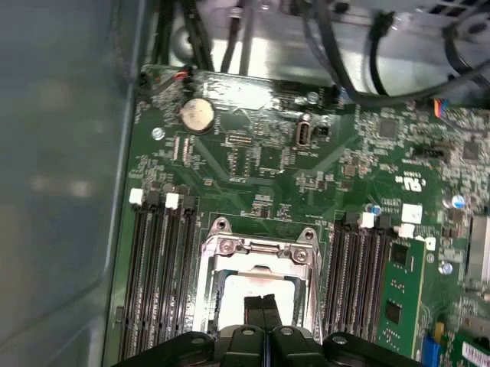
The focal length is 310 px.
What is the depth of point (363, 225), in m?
0.178
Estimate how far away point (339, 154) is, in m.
0.196
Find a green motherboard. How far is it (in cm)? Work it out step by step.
Position in the image: (274, 160)
Endpoints: (122, 214), (468, 255)
Span in the image = sqrt((468 - 122)^2 + (255 - 214)^2) = 348 px
Actual span: about 22.5 cm
Depth = focal length * actual span / span in the image = 310 * 22.5 / 348 = 20.0 cm
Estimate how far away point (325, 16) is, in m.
0.133
